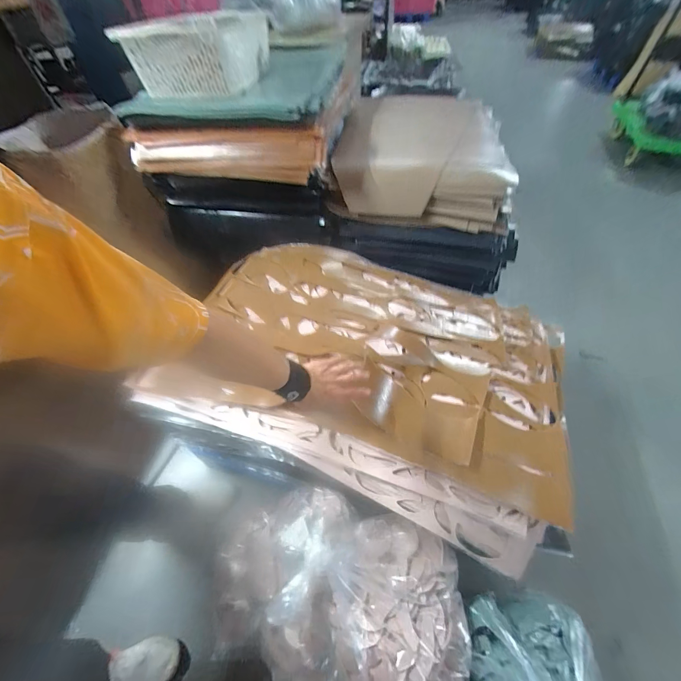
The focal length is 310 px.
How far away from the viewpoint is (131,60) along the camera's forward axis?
90.0 centimetres

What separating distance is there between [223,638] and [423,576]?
488 mm

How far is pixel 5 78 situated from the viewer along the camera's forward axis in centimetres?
113.2

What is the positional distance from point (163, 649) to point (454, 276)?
1.32 m

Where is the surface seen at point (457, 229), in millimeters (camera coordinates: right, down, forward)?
(397, -378, 1068)

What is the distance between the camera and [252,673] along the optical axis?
686 millimetres

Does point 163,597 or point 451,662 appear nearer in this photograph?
point 451,662

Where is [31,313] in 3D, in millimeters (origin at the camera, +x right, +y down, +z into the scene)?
(-182, -16, 185)

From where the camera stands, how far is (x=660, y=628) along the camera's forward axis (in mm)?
820

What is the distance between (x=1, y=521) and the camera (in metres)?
0.76

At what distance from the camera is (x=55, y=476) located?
83.8 cm

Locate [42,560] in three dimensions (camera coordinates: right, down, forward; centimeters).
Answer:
(-71.6, 52.9, 75.8)

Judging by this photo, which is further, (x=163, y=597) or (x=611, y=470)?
(x=611, y=470)

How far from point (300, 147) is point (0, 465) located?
3.770 ft

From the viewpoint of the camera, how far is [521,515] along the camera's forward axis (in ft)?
1.95

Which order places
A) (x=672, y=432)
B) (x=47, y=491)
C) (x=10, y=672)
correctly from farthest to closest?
1. (x=672, y=432)
2. (x=47, y=491)
3. (x=10, y=672)

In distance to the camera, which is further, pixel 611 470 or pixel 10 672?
pixel 611 470

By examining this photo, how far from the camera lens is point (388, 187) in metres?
1.11

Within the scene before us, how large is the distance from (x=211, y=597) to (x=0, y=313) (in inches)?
33.79

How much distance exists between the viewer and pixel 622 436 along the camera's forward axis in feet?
3.40

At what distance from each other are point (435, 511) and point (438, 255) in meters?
0.85

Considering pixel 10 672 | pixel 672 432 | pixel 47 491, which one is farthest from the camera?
pixel 672 432

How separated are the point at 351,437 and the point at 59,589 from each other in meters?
0.78
